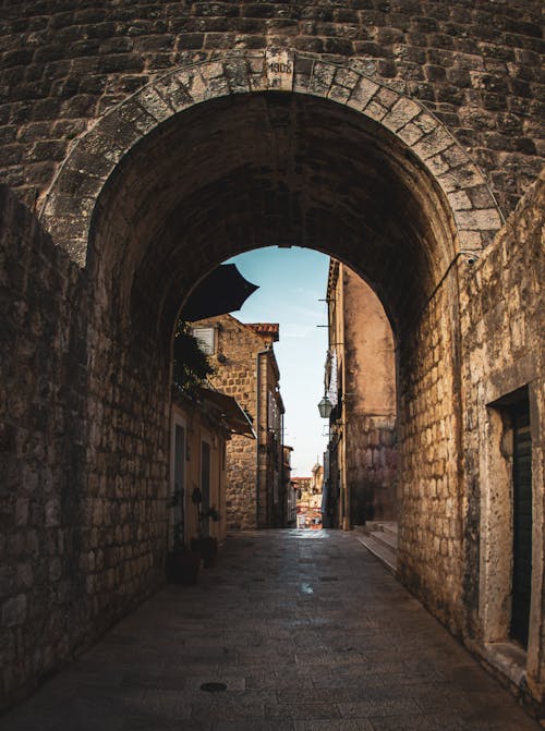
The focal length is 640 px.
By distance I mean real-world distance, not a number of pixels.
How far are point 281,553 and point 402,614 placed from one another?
5246 millimetres

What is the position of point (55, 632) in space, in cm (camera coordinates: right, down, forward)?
(-145, 178, 429)

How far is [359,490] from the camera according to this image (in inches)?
619

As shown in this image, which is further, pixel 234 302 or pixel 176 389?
pixel 234 302

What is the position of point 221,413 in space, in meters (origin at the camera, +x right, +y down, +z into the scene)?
(-1.00, 0.95, 12.70)

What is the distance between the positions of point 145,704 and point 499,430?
298 centimetres

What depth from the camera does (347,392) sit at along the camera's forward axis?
53.8 feet

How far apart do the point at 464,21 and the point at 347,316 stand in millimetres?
10974

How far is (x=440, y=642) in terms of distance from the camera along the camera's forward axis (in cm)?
511

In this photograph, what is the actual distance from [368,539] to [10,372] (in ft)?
33.6

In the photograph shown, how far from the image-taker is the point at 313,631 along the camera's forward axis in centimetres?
556

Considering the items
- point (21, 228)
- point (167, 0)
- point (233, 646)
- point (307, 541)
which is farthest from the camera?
point (307, 541)

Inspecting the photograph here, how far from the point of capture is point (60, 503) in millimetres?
4531

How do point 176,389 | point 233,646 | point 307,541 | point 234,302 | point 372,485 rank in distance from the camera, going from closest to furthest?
point 233,646
point 176,389
point 234,302
point 307,541
point 372,485

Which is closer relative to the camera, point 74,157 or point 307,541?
point 74,157

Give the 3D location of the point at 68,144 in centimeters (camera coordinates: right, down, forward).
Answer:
(-178, -192, 560)

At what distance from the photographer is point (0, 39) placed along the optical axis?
6.10 meters

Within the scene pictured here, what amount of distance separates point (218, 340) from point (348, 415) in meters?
5.99

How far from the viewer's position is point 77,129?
18.5 ft

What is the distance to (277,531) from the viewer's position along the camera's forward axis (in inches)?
685

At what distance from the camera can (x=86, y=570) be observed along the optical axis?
4988 mm

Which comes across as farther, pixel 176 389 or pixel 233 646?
pixel 176 389

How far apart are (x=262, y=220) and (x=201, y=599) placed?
15.4ft
